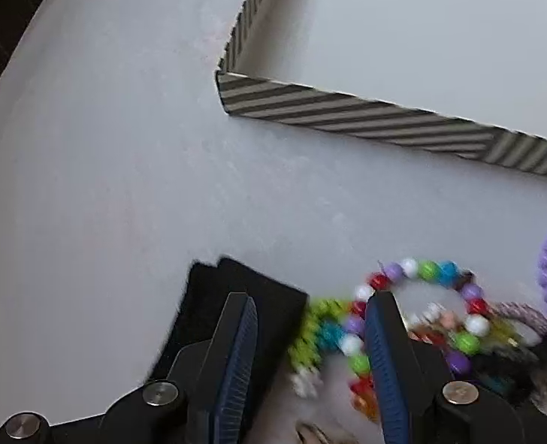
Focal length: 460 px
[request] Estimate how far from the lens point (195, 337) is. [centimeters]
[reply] 18.9
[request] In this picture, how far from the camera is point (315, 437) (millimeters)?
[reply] 183
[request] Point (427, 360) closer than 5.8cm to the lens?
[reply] No
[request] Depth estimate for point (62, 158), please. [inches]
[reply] 9.9
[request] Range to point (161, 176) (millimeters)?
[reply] 245
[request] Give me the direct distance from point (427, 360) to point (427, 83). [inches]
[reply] 8.5
